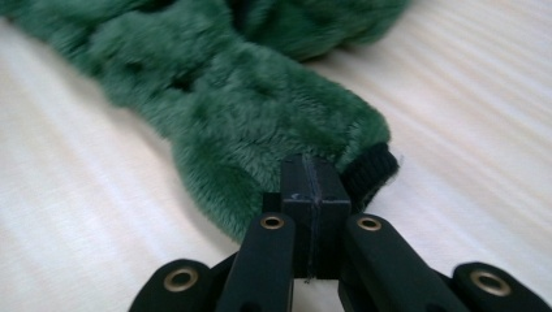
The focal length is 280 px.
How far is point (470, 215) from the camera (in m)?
0.112
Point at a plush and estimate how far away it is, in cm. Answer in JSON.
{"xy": [248, 103], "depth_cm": 9.7}
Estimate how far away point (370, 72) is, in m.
0.142
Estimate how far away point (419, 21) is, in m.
0.157
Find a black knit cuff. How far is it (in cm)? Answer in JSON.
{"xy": [371, 169], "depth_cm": 8.7}
